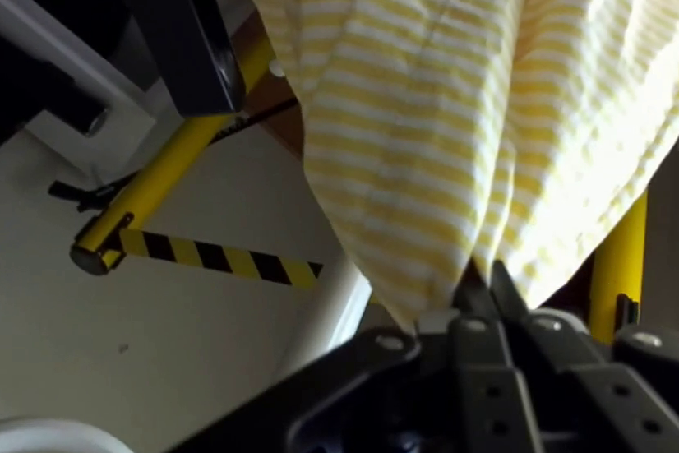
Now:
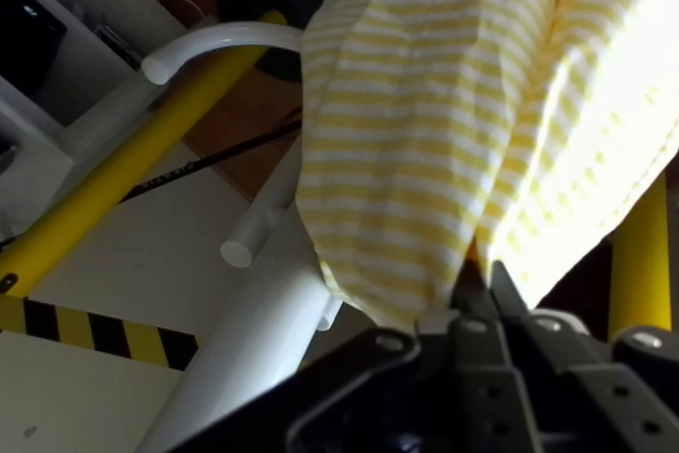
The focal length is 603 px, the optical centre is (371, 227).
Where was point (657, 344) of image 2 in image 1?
on the gripper
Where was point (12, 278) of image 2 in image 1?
[130, 215]
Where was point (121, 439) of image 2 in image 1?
[195, 355]
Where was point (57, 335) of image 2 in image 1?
[173, 257]
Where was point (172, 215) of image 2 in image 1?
[226, 165]
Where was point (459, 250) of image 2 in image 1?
moved
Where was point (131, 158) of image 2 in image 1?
[207, 117]
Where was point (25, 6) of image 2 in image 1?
out of view
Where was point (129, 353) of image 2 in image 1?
[231, 270]
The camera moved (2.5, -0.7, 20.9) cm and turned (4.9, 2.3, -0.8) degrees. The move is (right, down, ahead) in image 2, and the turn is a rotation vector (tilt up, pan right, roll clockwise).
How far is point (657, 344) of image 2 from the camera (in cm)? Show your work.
Same point in image 1: it moves with the camera, so can't triangulate
Estimated depth ≈ 11.8 cm
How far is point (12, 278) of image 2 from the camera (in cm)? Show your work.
Same point in image 1: (130, 215)
Lens distortion: small
Corrected for the turn = (130, 215) rotated by (-4.9, -2.3, 0.8) degrees = (101, 263)
Shift in x = 101 - 12 = 89 px
Pixels from centre = 101 - 371 = -270 px
Depth = (focal length · move right - pixels from centre · move ahead) / shift = (603 · 2.5 - (-270) · 20.9) / 89 = (1507.5 - (-5643)) / 89 = 7150.5 / 89 = 80.3 cm
